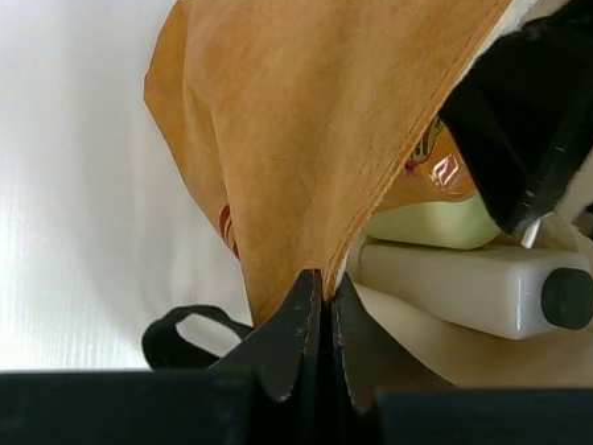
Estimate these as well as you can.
Camera distance of the canvas bag near (328, 98)? Measure in cm.
The distance from the camera to the canvas bag near (328, 98) comes out to 14.0 cm.
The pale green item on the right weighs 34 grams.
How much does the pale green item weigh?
The pale green item weighs 34 grams.
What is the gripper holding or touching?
The gripper is at the edge of a piece of tan fabric and appears to be pinching it.
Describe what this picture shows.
A black gripper is at the edge of a tan fabric bag on a white surface, with a few containers and a black object visible on the right.
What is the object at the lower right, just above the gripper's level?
It is a white container that looks like a bottle with a black cap.
